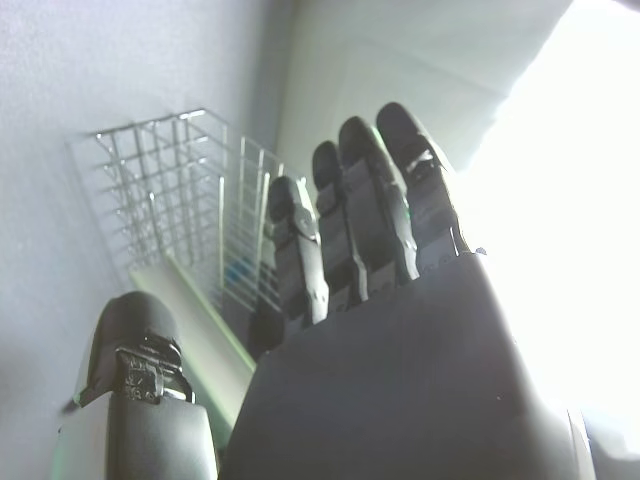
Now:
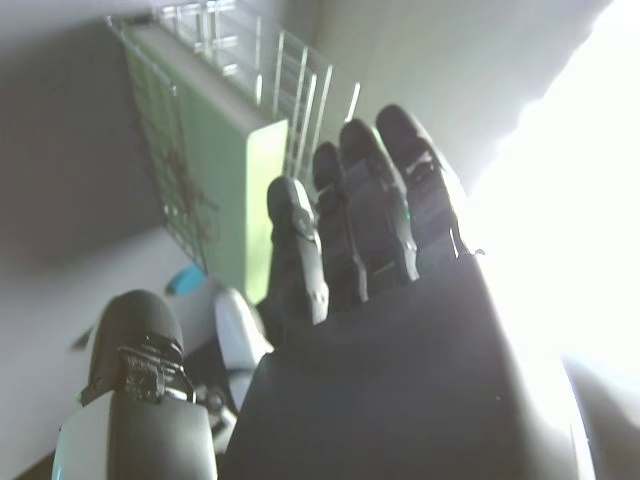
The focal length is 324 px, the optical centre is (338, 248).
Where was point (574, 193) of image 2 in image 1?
[510, 245]
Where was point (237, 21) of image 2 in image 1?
[208, 124]
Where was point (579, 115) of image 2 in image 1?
[500, 183]
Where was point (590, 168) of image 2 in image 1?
[519, 224]
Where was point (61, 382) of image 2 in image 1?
[46, 449]
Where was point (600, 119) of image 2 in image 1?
[518, 185]
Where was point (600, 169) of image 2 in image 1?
[527, 225]
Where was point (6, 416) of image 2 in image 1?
out of view
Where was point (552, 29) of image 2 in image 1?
[466, 118]
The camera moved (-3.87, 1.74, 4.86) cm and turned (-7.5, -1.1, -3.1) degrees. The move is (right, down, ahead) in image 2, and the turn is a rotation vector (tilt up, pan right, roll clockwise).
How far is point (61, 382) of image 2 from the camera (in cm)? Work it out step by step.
Same point in image 1: (46, 449)
Lens distortion: too large to triangulate
Depth ≈ 46.1 cm
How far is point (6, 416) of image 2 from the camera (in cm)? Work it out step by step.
Same point in image 1: out of view, so can't triangulate
Depth ≈ 41.3 cm
